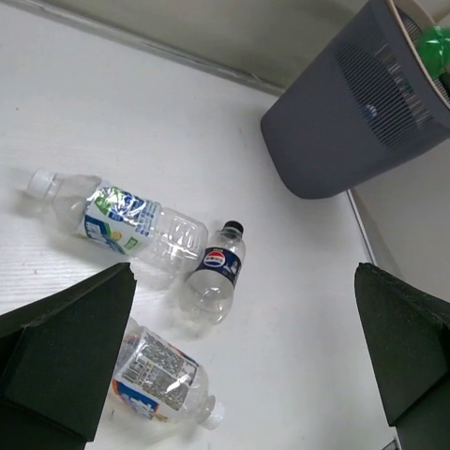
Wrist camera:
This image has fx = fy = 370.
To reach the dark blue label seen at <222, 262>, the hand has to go left.
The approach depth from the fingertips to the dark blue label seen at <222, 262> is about 0.18 m.
